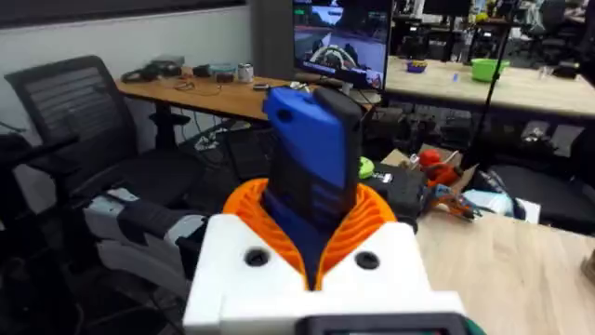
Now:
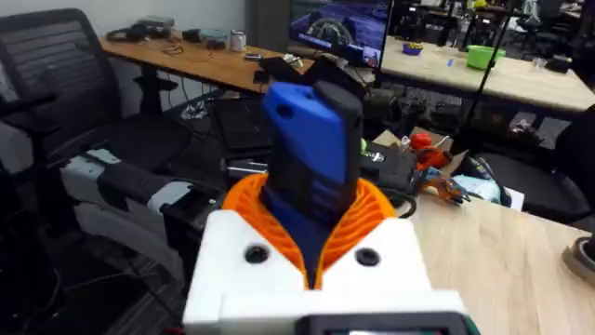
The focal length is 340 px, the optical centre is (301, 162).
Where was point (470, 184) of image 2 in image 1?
[481, 199]
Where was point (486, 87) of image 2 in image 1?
[493, 99]
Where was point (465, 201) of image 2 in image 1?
[476, 216]
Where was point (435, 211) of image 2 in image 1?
[447, 229]
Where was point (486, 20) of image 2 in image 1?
[487, 34]
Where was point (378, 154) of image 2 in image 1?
[387, 175]
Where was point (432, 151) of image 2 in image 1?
[442, 167]
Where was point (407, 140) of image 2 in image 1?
[416, 157]
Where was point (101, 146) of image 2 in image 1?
[120, 185]
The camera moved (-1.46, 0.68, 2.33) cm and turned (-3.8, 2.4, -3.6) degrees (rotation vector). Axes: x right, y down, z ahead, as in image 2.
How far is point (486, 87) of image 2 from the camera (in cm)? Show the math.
In image 1: (493, 99)
Lens distortion: small
Corrected for the turn = (493, 99) rotated by (3.8, -2.4, 3.6) degrees = (481, 89)
Shift in x = 481 - 486 = -5 px, too small to triangulate
Estimated depth ≈ 200.8 cm
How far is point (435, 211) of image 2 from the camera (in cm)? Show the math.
In image 1: (447, 229)
Lens distortion: small
Corrected for the turn = (447, 229) rotated by (3.8, -2.4, 3.6) degrees = (425, 213)
Shift in x = 425 - 435 = -10 px
Pixels from centre = 425 - 301 = 124 px
Depth = (focal length × move right - pixels from centre × move ahead) / shift = (340 × (-1.46) - 124 × 2.33) / (-10) = (-496.4 - 288.92) / (-10) = -785.32 / (-10) = 78.5 cm
